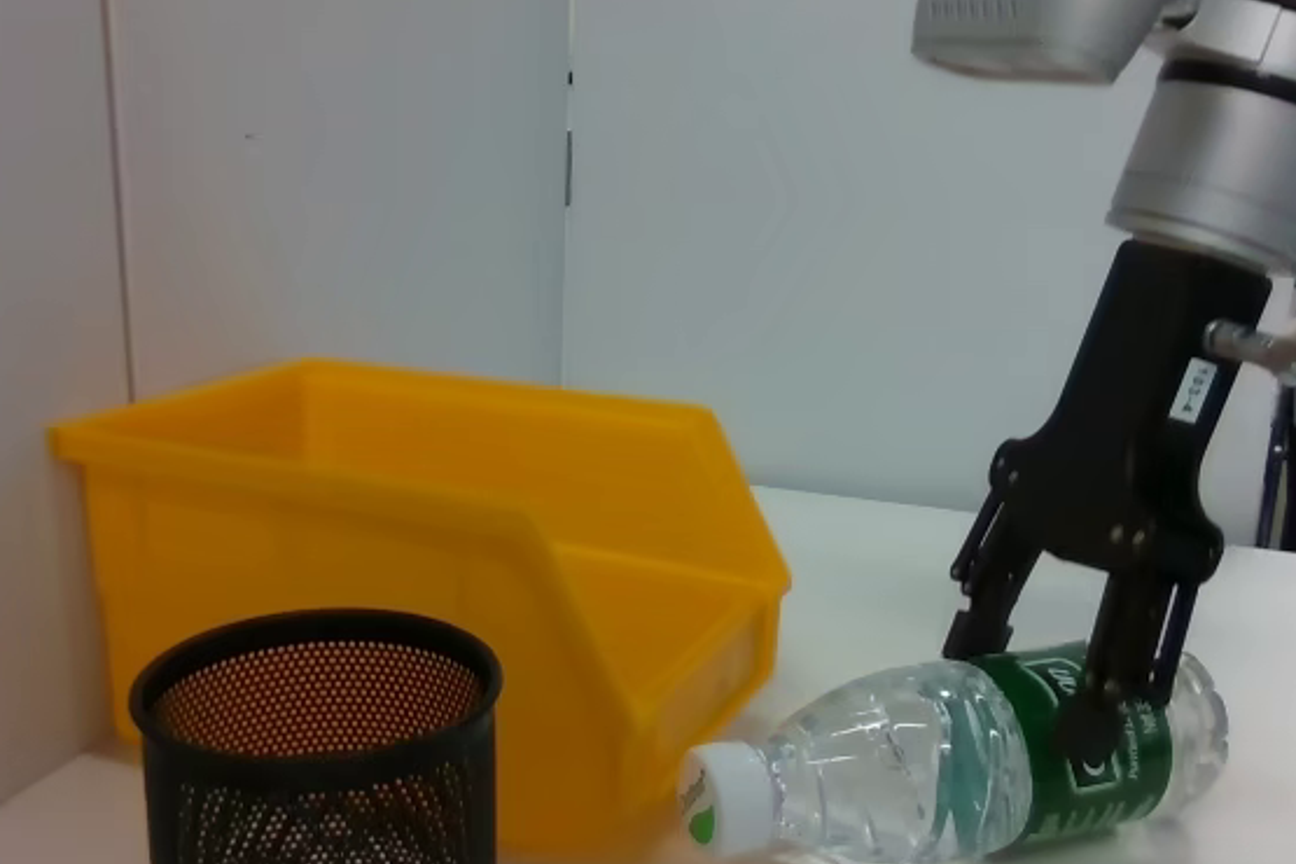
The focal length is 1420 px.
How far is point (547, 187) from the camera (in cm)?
82.2
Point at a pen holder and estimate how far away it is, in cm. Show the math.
Location: (316, 839)
Opposite edges: (148, 817), (496, 817)
Size in pixels = 496 − 148 = 348 px
Real size ≈ 7.6 cm
Depth = focal length × real size ÷ size in pixels = 1420 × 7.6 ÷ 348 = 31.0 cm
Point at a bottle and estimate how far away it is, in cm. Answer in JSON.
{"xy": [881, 757], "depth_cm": 41.8}
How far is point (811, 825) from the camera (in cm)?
41.3
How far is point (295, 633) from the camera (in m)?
0.362
